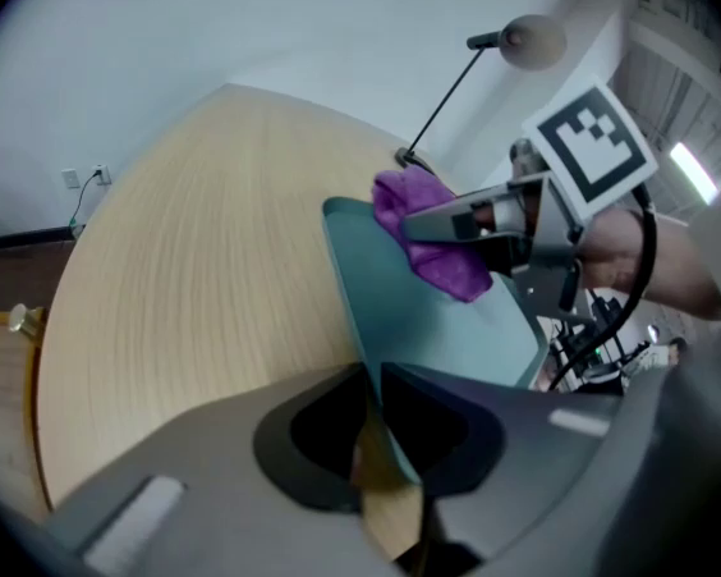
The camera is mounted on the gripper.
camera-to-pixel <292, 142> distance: 241 mm
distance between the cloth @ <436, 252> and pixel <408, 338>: 73 mm
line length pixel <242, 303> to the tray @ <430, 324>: 144 mm
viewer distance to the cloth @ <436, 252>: 149 mm
